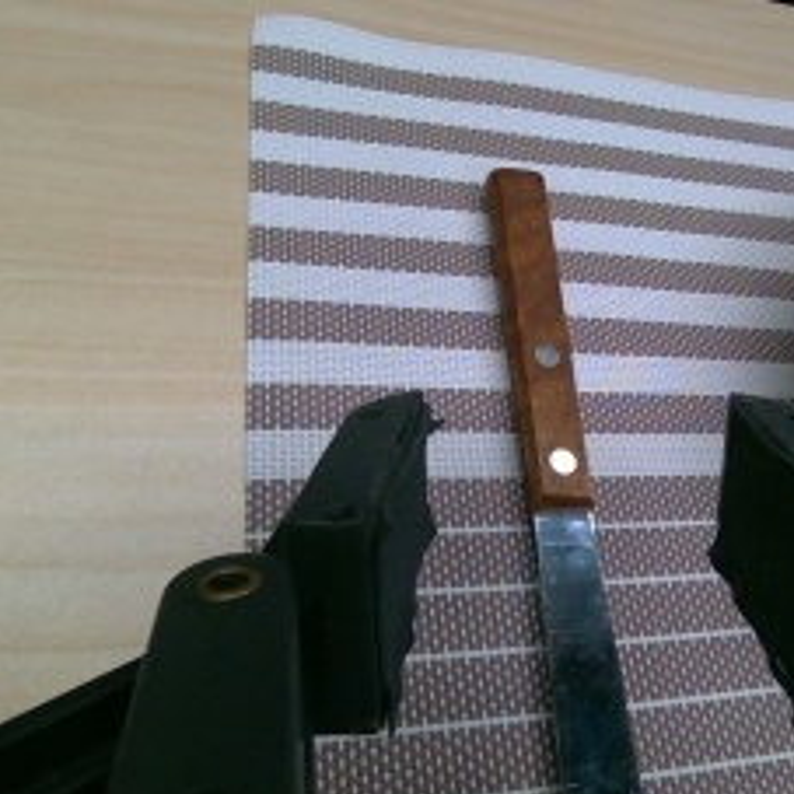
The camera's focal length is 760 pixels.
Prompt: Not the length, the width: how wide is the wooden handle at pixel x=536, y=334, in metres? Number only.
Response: 0.014

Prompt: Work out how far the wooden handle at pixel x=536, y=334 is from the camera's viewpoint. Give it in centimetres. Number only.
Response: 18.1

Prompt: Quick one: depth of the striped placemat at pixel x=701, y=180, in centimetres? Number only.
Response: 24.1

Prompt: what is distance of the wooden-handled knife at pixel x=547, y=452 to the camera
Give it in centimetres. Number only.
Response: 16.5

